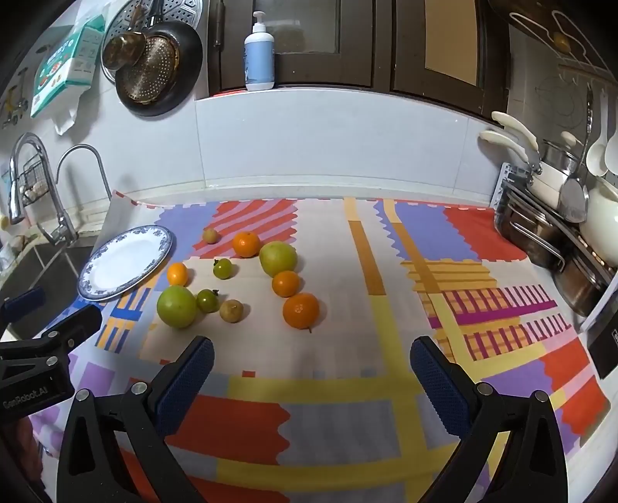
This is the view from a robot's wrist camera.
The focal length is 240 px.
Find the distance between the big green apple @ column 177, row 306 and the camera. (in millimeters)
232 mm
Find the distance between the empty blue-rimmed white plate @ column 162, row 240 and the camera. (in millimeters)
381 mm
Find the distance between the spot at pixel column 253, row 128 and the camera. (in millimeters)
413 mm
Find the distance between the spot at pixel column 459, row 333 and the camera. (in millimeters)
252 mm
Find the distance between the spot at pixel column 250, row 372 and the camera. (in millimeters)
218 mm
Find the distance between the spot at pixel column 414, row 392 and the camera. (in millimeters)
199 mm
